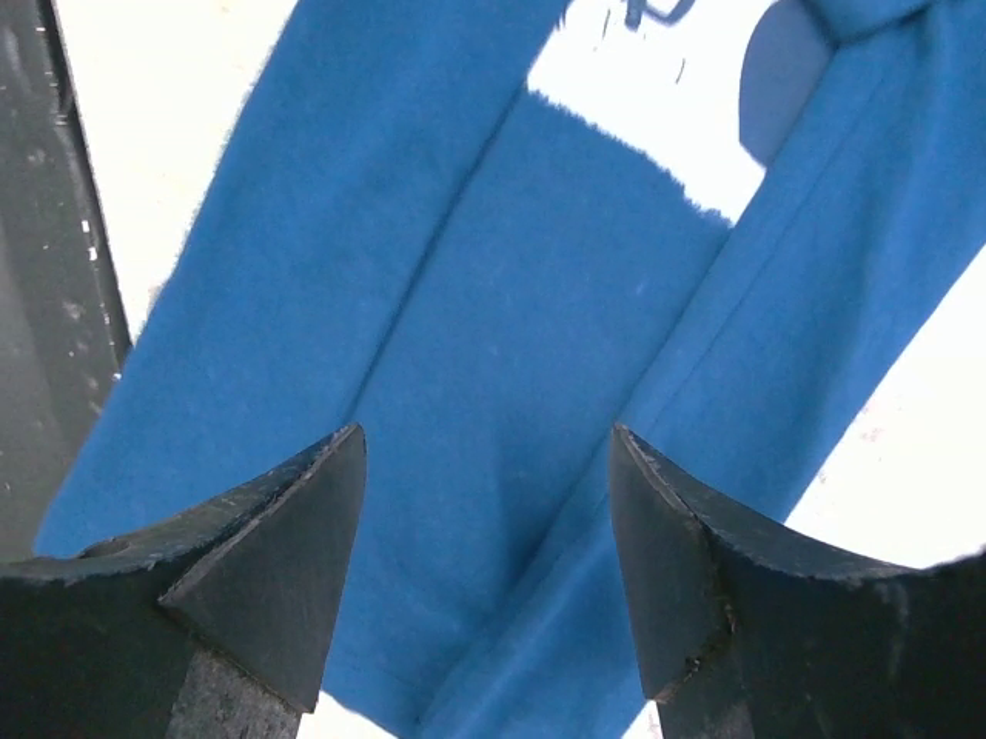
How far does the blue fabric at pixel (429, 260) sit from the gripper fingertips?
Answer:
Approximately 4.1 inches.
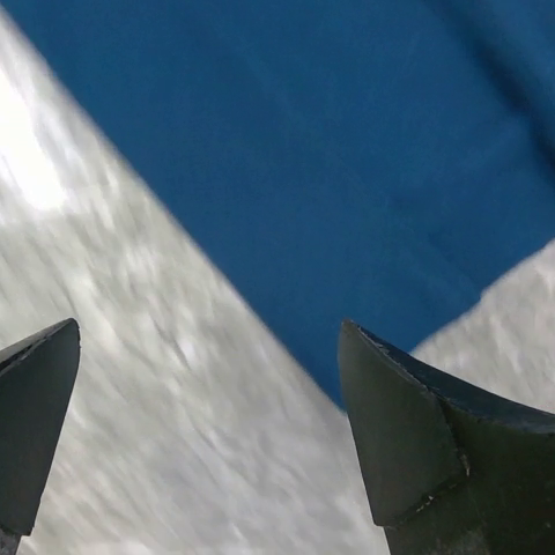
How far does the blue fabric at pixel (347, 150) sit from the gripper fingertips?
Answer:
Approximately 5.8 inches.
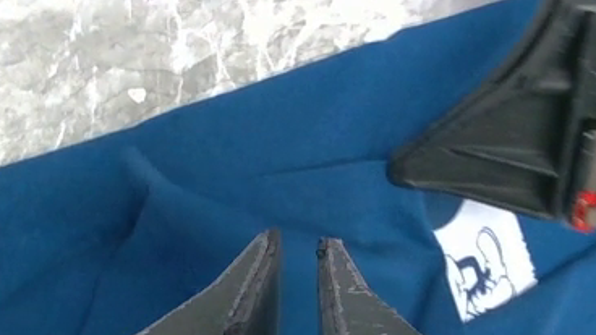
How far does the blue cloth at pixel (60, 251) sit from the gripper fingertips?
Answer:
Approximately 5.4 inches.
